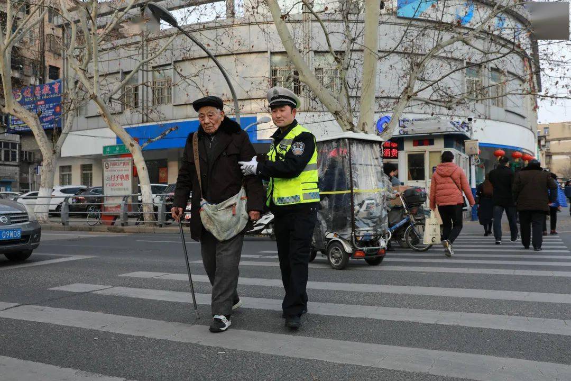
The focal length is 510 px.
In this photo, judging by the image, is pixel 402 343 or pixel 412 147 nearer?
pixel 402 343

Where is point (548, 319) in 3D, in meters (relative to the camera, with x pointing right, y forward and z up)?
(2.31, 4.50, -1.13)

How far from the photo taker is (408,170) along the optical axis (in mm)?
20906

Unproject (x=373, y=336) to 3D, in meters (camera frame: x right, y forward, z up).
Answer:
(0.70, 4.06, -1.16)

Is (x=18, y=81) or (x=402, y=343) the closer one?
(x=402, y=343)

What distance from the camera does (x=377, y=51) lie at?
1403 cm

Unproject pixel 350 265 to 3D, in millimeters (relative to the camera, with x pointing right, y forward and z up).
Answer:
(1052, 8242, -1213)

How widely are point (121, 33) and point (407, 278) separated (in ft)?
77.4

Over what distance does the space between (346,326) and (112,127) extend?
1672 centimetres

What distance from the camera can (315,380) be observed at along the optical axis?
312 cm

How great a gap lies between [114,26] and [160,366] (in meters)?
19.2

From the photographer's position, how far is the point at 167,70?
28.0 meters

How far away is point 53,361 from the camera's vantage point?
11.9ft

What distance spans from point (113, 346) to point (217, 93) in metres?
23.2

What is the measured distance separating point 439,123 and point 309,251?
16.8 metres

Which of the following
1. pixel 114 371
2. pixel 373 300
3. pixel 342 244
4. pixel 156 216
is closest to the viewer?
pixel 114 371

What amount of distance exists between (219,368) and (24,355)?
1528 mm

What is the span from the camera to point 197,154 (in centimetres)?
450

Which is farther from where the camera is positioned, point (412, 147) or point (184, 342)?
point (412, 147)

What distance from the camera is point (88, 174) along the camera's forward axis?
33562mm

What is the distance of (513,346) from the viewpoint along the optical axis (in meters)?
3.74

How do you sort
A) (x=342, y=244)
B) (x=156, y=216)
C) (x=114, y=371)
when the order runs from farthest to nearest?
1. (x=156, y=216)
2. (x=342, y=244)
3. (x=114, y=371)

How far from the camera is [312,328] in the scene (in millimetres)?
4316
